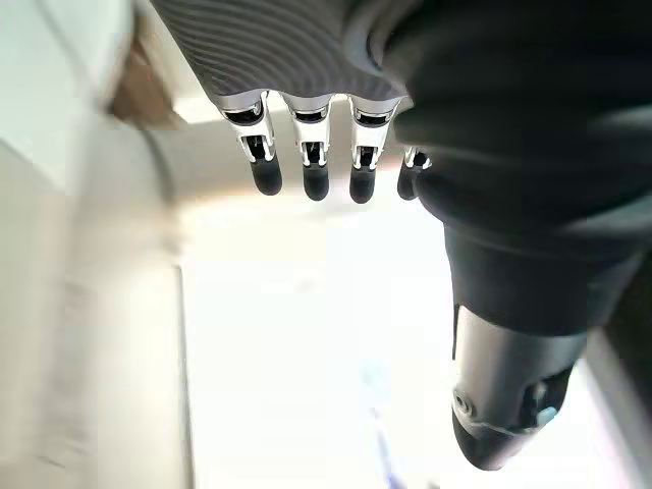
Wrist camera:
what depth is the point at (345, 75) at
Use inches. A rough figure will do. 3
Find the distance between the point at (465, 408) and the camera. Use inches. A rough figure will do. 3
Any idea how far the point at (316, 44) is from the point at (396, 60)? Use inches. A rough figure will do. 1
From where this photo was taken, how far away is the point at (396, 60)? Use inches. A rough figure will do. 2
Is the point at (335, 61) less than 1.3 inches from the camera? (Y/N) N
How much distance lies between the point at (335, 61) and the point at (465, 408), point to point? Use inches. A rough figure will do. 3
